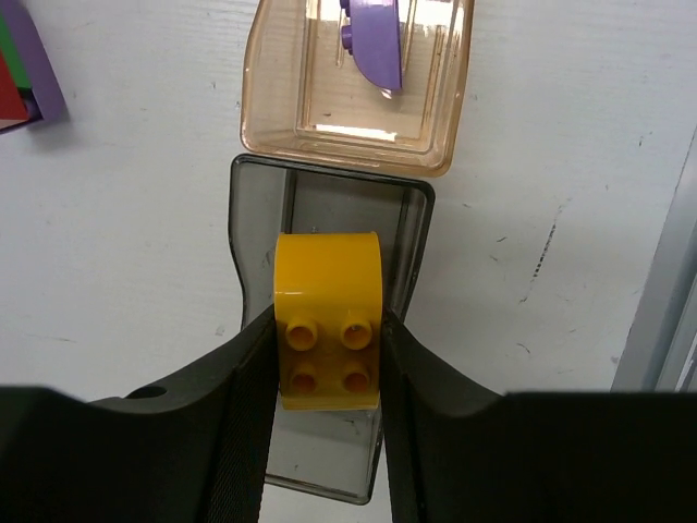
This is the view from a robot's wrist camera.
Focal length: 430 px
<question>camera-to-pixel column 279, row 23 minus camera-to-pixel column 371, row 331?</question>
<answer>It's 7.6 cm farther away.</answer>
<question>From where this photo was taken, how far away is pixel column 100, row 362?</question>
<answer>It's about 28.8 cm away.</answer>
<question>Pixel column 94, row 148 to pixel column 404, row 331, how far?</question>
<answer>Approximately 22.1 cm.</answer>
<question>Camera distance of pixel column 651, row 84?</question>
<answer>That's 19.5 cm.</answer>
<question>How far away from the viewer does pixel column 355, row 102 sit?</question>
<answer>That's 21.3 cm.</answer>
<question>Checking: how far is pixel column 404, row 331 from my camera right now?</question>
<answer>Around 11.6 cm.</answer>
